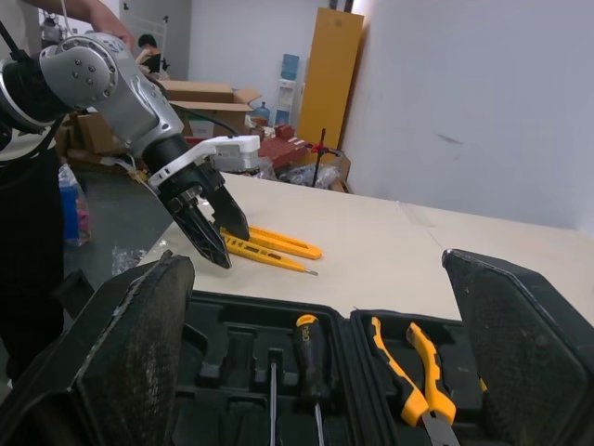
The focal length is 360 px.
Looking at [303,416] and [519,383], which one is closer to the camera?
[519,383]

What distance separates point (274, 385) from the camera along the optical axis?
236mm

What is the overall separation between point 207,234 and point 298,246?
0.434ft

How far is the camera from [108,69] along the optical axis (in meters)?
0.317

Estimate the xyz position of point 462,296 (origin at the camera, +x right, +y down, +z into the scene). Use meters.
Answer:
(0.042, 0.019, 0.091)

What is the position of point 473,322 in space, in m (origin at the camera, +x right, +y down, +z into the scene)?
(0.042, 0.024, 0.086)

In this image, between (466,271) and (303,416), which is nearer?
(466,271)

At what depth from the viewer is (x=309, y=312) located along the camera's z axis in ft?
0.997

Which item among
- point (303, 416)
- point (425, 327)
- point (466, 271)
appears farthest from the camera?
point (425, 327)

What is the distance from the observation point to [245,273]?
38.6 centimetres

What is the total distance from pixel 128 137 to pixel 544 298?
0.366 meters

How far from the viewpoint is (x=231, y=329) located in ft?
0.968

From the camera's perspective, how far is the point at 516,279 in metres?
0.071

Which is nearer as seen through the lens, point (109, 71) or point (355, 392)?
point (355, 392)

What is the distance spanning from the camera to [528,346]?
6.5 cm

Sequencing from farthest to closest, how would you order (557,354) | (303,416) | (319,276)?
(319,276), (303,416), (557,354)

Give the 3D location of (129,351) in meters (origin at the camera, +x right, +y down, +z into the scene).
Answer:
(-0.027, 0.021, 0.060)

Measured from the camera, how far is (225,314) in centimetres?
29.8

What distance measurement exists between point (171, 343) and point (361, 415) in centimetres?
17.5

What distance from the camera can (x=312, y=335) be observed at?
27.5 cm

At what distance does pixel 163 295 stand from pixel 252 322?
9.23 inches

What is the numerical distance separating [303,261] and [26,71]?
324mm

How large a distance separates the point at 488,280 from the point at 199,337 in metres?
0.231
